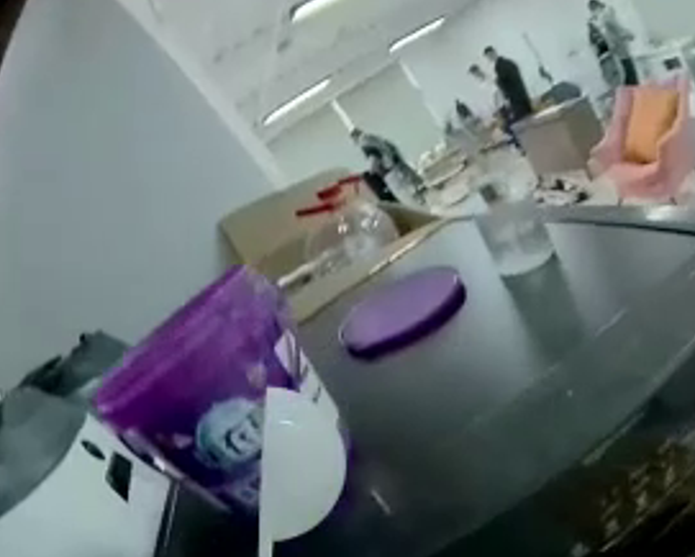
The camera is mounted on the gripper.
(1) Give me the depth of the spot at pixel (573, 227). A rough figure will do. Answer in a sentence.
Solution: I'd say 44cm.
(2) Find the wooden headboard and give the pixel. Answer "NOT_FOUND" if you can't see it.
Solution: NOT_FOUND
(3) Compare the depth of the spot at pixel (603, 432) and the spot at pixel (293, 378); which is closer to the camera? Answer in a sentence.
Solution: That would be the spot at pixel (603, 432).
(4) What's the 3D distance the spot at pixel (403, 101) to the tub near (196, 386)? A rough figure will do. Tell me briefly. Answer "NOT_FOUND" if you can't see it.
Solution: roughly 666cm
